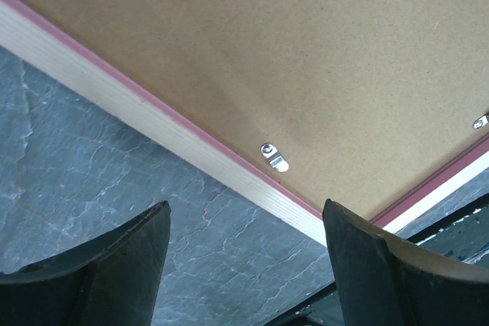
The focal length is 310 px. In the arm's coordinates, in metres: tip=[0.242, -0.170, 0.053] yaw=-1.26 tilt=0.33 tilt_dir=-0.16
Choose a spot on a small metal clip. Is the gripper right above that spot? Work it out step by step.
Small metal clip: at (276, 161)
Going straight down, the gripper lands at: (239, 172)
Offset right in the picture ≈ 0.023 m
Offset up in the picture ≈ 0.001 m
Picture right, in the arm's axes = (cos(yaw), sin(yaw)) = (cos(-1.26), sin(-1.26)) = (0.306, -0.952)
Picture up, in the arm's axes = (-sin(yaw), cos(yaw)) = (0.952, 0.306)
Move = offset right * picture right + offset up * picture up = 0.023 * (0.306, -0.952) + 0.001 * (0.952, 0.306) = (0.008, -0.022) m
Target = tip + move = (0.242, -0.170) + (0.008, -0.022) = (0.250, -0.192) m
Distance to move = sqrt(0.008^2 + (-0.022)^2) = 0.023 m
Lined up (within 0.02 m)? 0.023 >= 0.02, so no
